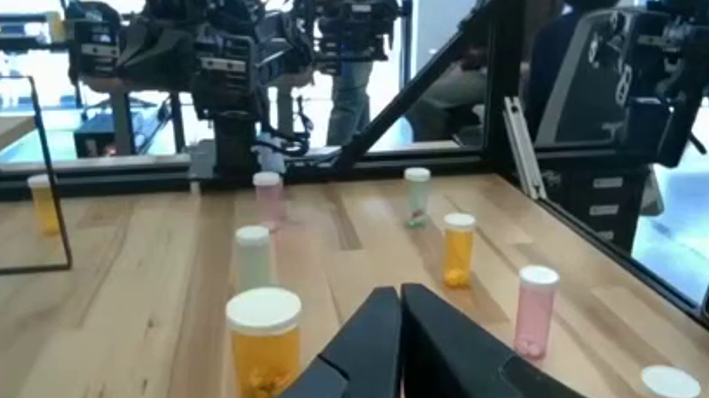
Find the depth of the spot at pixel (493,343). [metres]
The estimated depth of the spot at pixel (493,343) from the camera is 0.079 meters.
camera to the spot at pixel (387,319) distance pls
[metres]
In this image, the depth of the spot at pixel (387,319) is roughly 0.087 meters.
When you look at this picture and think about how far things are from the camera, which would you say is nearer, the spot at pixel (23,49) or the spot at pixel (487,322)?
In the comparison between the spot at pixel (23,49) and the spot at pixel (487,322), the closer to the camera is the spot at pixel (487,322).
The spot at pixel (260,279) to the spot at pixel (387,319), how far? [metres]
Measured in 3D, the distance from the spot at pixel (260,279) to the spot at pixel (387,319) is 0.391 meters.
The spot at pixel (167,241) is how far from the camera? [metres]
The estimated depth of the spot at pixel (167,241) from the camera is 0.586 meters.
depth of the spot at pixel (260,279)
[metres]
Seen from the camera, the spot at pixel (260,279) lies at a depth of 0.466 meters.
